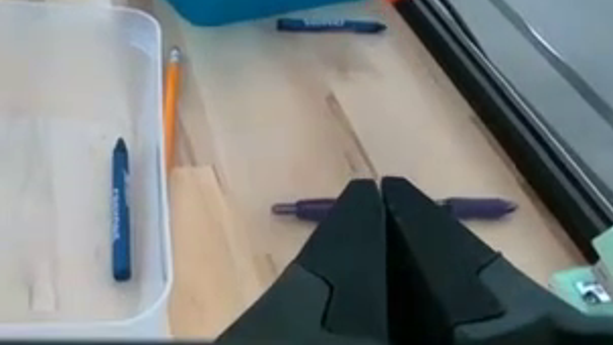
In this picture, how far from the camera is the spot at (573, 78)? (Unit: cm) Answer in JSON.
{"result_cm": 221.6}
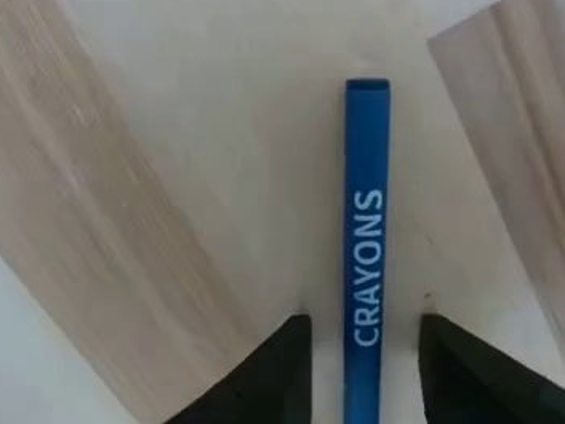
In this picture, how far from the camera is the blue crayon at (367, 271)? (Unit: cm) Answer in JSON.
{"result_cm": 9.2}
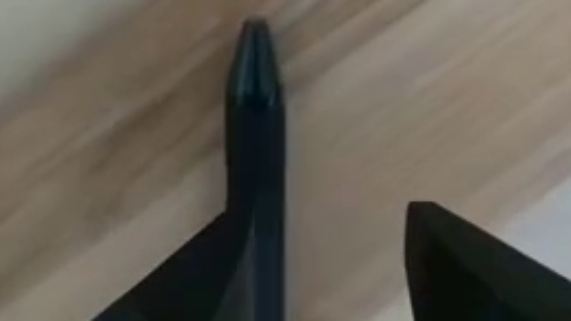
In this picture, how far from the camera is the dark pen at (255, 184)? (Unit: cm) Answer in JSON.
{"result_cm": 11.9}
